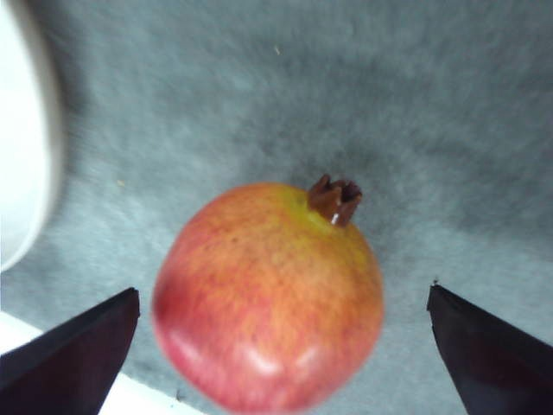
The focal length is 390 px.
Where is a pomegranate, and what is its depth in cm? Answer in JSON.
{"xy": [270, 294], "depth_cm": 10.6}
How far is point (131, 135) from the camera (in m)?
0.188
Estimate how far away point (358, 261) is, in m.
0.121
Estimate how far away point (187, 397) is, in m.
0.234
